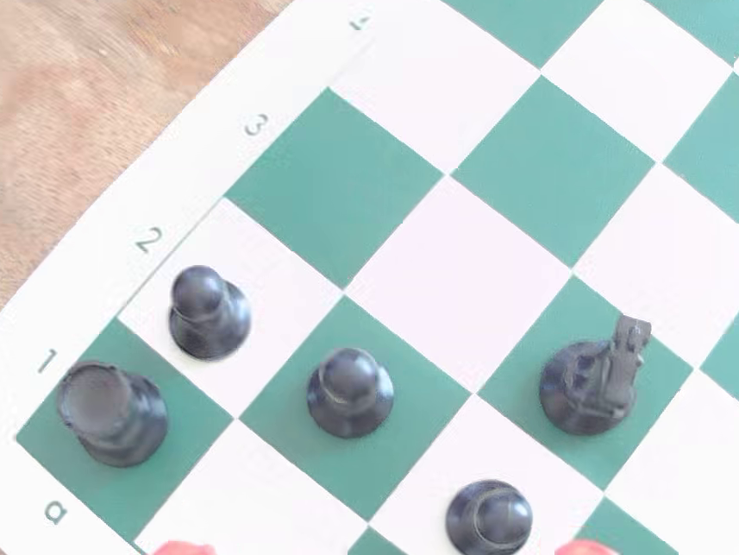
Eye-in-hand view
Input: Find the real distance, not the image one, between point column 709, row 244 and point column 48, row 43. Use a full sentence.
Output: Taking depth into account, point column 709, row 244 and point column 48, row 43 are 6.6 in apart.
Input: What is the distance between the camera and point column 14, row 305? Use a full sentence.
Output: The camera sees point column 14, row 305 at a depth of 9.2 in.
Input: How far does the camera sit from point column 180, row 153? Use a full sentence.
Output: The camera is separated from point column 180, row 153 by 9.5 in.
